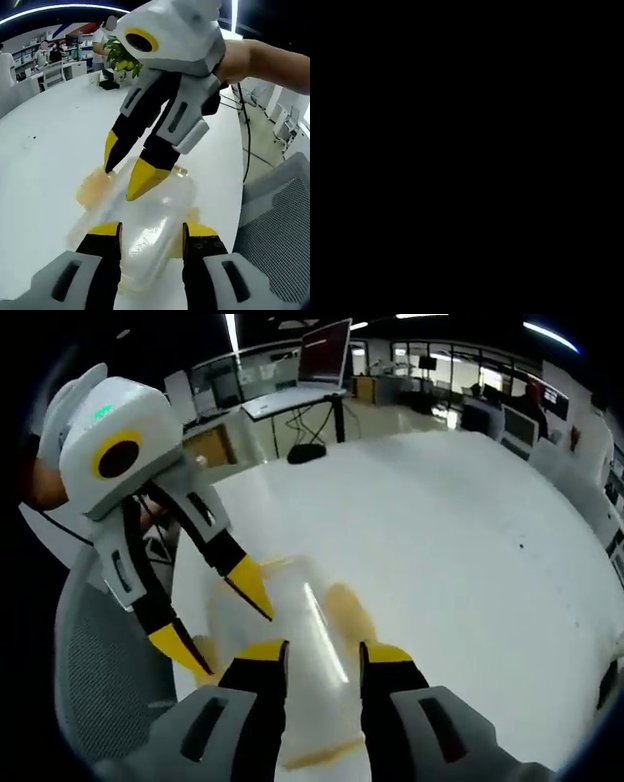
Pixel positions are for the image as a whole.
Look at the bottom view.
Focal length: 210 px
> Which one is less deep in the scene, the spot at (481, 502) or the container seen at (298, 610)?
container seen at (298, 610)
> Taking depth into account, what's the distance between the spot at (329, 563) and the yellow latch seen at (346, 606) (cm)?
6.4
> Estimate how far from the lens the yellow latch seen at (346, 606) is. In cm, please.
22.9
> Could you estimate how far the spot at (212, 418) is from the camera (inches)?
52.8
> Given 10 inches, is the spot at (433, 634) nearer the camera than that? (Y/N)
Y.
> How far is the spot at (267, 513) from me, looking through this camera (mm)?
356
